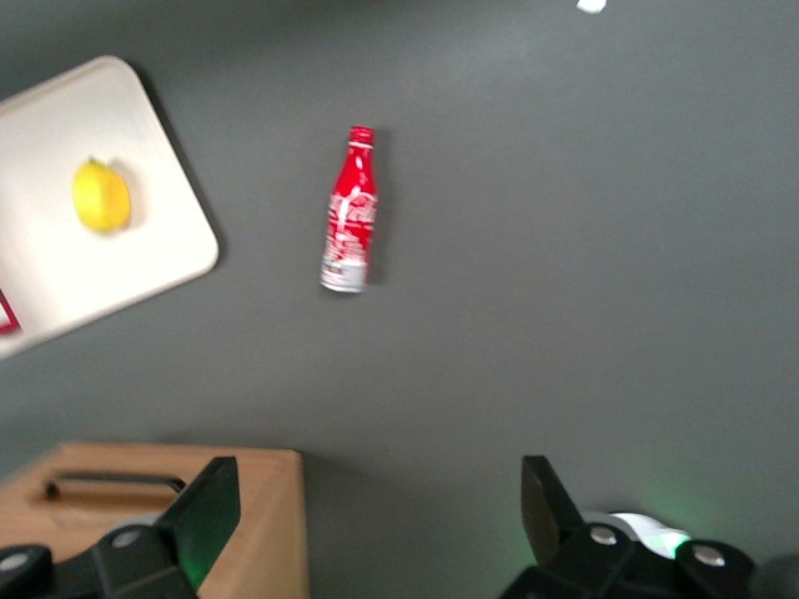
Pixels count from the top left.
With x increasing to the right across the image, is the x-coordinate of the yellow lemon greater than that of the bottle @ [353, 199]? no
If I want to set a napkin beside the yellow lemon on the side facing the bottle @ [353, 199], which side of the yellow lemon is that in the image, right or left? right
